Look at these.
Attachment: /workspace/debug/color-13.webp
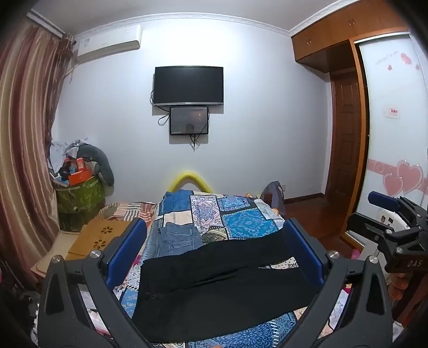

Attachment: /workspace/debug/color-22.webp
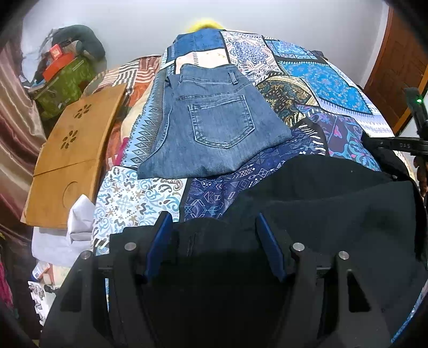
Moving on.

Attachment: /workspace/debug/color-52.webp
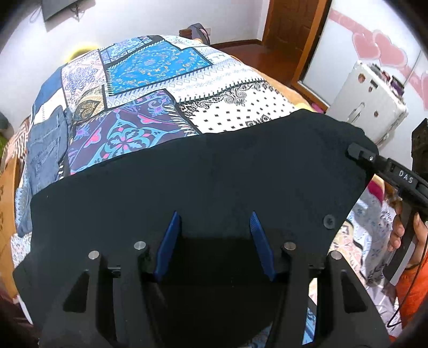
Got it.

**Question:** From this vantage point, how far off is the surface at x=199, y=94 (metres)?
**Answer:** 0.29 m

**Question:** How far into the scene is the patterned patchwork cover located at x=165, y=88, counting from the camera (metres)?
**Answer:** 0.29 m

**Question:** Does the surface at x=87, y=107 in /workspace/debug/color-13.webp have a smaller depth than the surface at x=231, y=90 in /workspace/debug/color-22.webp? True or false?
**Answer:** False

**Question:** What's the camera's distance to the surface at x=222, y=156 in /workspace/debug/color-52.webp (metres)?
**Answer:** 0.17 m

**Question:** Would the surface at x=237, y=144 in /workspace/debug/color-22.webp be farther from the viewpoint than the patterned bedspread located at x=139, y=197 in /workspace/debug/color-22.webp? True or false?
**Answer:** True

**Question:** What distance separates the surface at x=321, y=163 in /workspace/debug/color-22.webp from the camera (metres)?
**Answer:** 0.14 m

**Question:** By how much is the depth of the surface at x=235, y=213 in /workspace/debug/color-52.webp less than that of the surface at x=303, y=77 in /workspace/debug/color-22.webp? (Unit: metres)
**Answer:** 0.24 m

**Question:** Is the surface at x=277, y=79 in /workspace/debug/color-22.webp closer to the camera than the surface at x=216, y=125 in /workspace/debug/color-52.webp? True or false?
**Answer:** False

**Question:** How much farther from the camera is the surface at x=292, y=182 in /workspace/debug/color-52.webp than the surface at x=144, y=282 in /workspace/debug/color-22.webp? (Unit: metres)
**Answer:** 0.10 m

